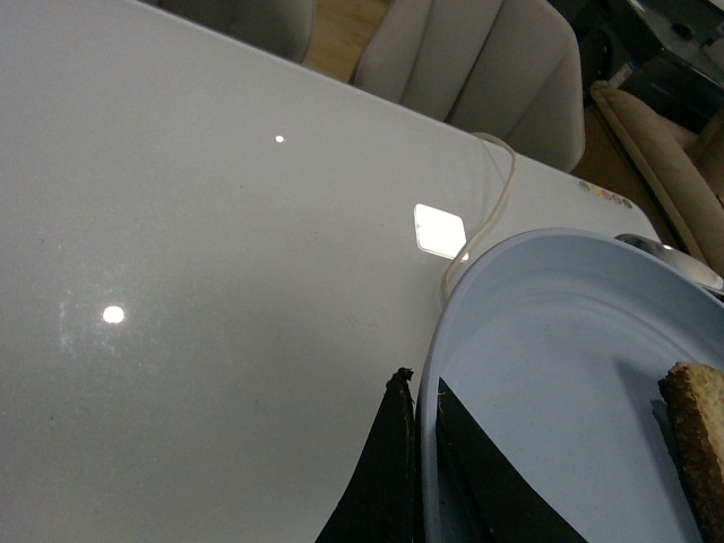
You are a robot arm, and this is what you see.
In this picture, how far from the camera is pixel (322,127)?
It's roughly 22.7 inches from the lens.
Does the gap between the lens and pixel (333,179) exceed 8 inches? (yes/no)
yes
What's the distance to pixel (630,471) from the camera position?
I'd estimate 5.2 inches.
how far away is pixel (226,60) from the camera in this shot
I'd estimate 22.4 inches.
